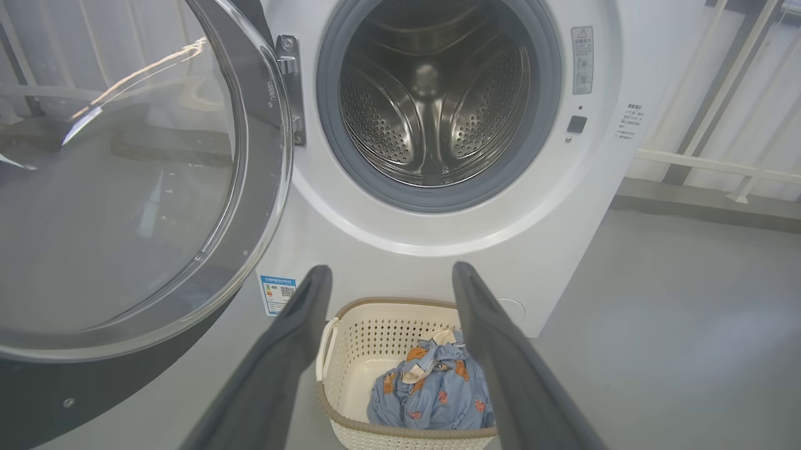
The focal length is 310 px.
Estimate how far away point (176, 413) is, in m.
0.463
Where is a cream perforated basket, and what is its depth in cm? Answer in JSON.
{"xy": [377, 327], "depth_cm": 56.4}
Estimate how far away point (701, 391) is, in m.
0.573
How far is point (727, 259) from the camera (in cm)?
101.4
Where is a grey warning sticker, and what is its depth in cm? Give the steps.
Position in the image: (582, 32)
Endpoints: (582, 27), (584, 94)
Apparent size = √((584 − 582)² + (94 − 27)²) = 67 px
Physical size ≈ 8.0 cm
Depth = focal length × physical size ÷ apparent size = 310 × 8.0 ÷ 67 = 37.0 cm
